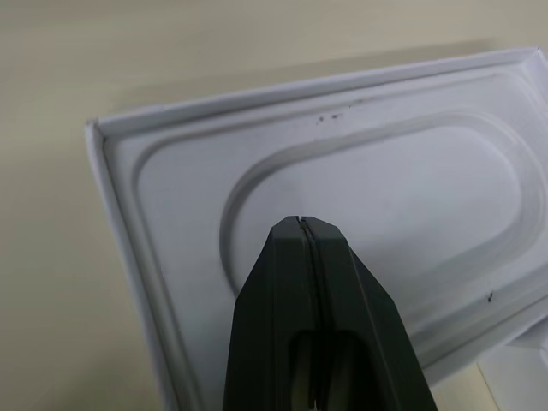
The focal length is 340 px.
Input: What's the range from the camera to the surface at <202, 294>?
A) 0.09 m B) 0.42 m C) 0.25 m D) 0.15 m
Output: A)
Input: Which one is more distant from the lens: the surface at <334, 380> or the surface at <23, 241>?
A) the surface at <23, 241> B) the surface at <334, 380>
Output: A)
Input: Depth reading at the surface at <14, 295>?
A) 0.04 m B) 0.08 m
Output: B)
Input: how about the surface at <118, 122>, is it farther than 0.05 m from the camera
A) Yes B) No
Output: A)
Input: From where this photo was taken, how far away is the surface at <388, 187>?
A) 0.06 m B) 0.12 m
Output: B)
